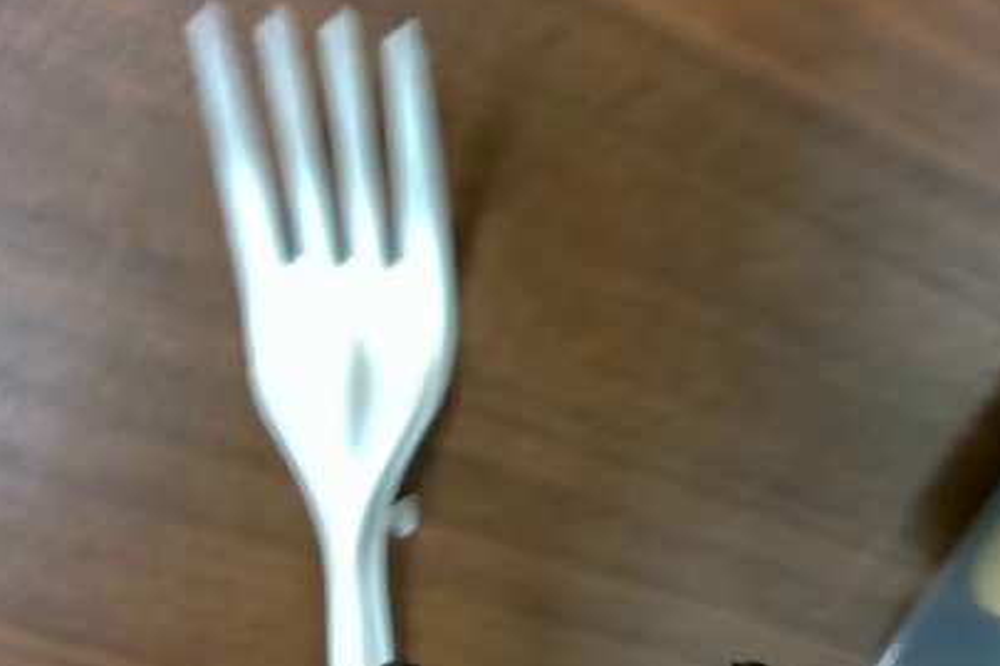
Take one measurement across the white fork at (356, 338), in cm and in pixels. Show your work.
Physical size ≈ 2.9 cm
Edges: (248, 358), (455, 320)
Size in pixels = √((455 - 248)² + (358 - 320)²) = 210 px
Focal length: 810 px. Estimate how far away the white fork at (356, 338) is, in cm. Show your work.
Distance = focal length × physical size / size in pixels = 810 × 2.9 / 210 = 11.2 cm
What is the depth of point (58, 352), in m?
0.109
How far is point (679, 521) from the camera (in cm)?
13.2
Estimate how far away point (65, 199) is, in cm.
10.1
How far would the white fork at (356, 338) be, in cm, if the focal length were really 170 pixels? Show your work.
Distance = focal length × physical size / size in pixels = 170 × 2.9 / 210 = 2.3 cm
